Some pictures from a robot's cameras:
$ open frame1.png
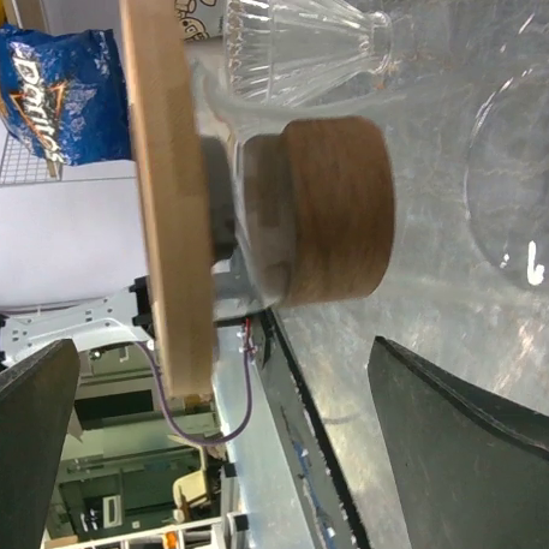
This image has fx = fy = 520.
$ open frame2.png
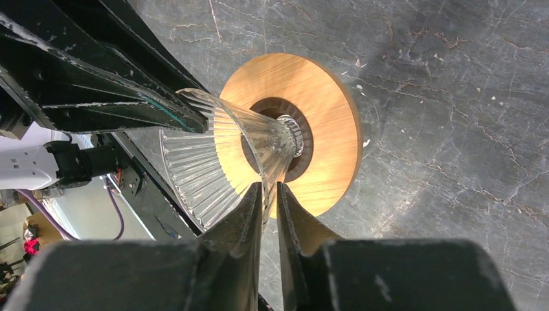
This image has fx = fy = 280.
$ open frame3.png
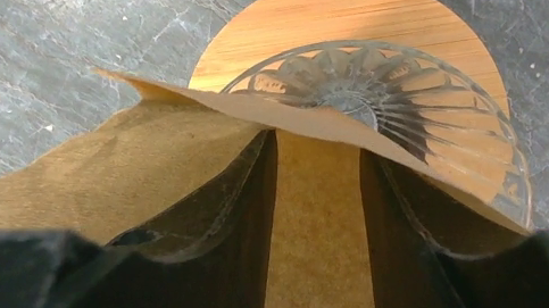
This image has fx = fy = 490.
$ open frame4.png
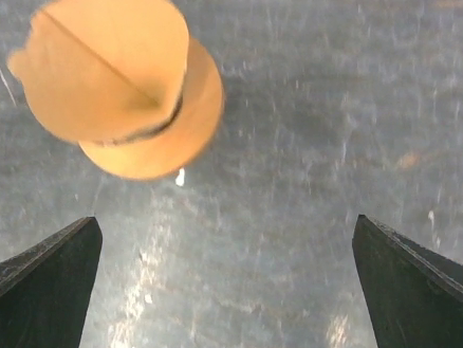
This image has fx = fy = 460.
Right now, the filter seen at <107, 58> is 197 millimetres from the gripper tips.
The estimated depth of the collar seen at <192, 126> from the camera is 332 millimetres.
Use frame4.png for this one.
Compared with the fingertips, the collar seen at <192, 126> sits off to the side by 25 millimetres left.
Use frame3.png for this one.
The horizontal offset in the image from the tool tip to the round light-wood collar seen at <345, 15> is 9 millimetres right.
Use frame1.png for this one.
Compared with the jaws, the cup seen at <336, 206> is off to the right.
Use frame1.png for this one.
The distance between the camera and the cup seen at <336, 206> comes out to 144 millimetres.
